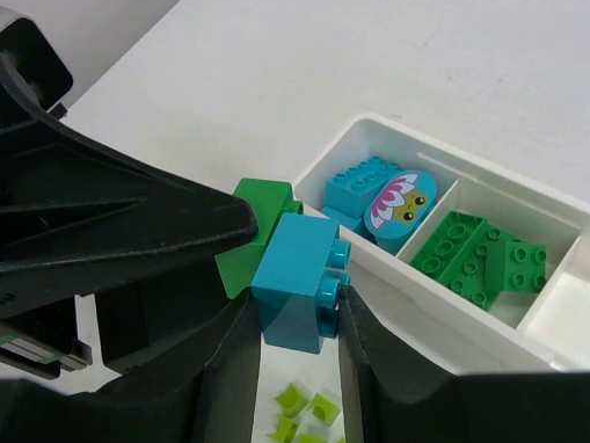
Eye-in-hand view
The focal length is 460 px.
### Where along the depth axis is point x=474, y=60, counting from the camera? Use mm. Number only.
432

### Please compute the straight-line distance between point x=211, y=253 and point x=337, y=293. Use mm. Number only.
42

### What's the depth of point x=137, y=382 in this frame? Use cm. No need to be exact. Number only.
8

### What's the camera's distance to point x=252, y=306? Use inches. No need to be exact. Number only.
5

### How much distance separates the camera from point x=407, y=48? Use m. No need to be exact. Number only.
0.47

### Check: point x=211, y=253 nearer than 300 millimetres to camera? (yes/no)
Yes.

